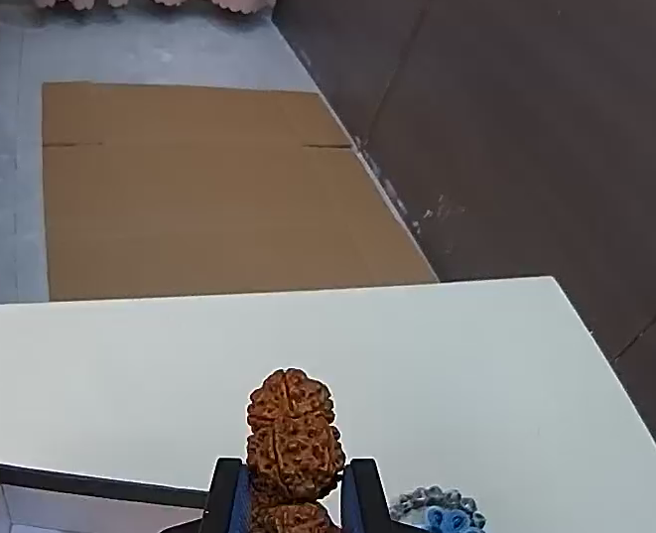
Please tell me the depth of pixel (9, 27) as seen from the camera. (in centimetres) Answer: 135.5 centimetres
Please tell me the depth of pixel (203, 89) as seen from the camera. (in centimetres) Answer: 138.3 centimetres
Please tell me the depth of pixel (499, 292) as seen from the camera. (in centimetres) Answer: 44.4 centimetres
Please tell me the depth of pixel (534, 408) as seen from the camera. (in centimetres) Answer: 37.5 centimetres
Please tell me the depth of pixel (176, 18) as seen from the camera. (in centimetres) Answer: 161.6 centimetres
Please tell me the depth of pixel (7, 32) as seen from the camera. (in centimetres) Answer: 133.1 centimetres
